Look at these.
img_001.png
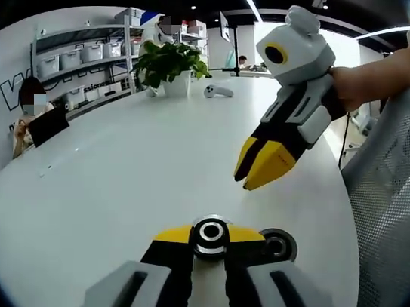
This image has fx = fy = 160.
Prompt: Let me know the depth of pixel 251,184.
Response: 13.4 cm

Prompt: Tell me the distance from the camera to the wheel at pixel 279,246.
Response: 10.2 cm

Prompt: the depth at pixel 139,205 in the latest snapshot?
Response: 17.6 cm

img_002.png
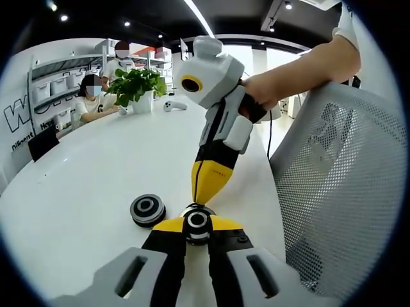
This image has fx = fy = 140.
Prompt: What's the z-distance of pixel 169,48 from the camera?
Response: 401.1 cm

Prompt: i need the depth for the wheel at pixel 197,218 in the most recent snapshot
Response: 12.3 cm

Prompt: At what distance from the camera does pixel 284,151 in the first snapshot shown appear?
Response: 11.8 cm

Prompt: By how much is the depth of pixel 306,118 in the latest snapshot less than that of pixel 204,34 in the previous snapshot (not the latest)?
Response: 361.0 cm

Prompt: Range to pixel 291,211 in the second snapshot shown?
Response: 14.1 cm

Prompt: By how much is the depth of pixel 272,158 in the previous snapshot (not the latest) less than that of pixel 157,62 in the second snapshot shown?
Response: 335.8 cm

